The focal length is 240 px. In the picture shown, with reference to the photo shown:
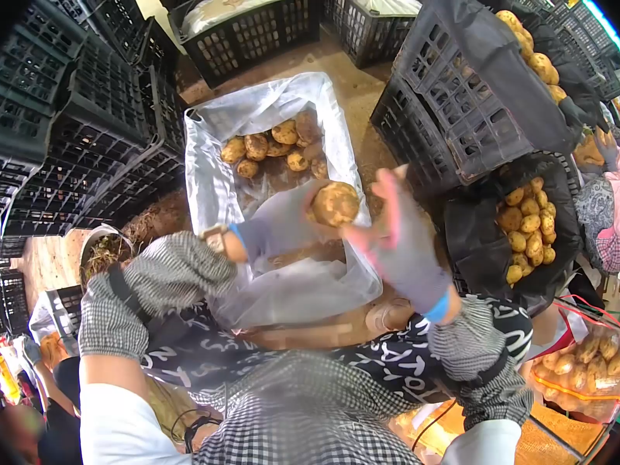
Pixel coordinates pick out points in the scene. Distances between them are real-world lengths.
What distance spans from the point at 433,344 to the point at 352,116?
0.78m

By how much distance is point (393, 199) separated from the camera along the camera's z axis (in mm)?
264

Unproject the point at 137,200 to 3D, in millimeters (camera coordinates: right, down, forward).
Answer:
(-614, -117, 685)

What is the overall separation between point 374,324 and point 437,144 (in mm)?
530

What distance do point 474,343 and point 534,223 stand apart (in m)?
0.61

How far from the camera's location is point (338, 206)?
305 millimetres

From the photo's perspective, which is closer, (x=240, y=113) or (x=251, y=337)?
(x=240, y=113)

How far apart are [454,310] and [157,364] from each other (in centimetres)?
44.9

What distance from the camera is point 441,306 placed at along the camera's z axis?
0.23 m

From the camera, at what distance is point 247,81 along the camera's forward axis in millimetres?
808

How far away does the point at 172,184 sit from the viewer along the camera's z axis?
774mm

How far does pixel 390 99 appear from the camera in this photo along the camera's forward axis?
1.922 ft

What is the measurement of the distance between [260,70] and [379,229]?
900mm

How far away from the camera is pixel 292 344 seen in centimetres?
69.0

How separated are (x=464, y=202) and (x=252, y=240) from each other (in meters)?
0.51

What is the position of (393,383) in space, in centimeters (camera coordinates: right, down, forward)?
(15.3, 28.0, 35.8)

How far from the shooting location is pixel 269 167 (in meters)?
0.74

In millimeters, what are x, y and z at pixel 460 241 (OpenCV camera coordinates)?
(369, 20, 503)

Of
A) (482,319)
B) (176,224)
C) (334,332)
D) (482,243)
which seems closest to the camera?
(482,319)

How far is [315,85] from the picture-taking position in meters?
0.46

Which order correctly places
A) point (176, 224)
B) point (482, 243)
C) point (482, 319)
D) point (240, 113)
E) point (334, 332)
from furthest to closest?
point (176, 224)
point (334, 332)
point (240, 113)
point (482, 243)
point (482, 319)

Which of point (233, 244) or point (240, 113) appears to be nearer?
point (233, 244)
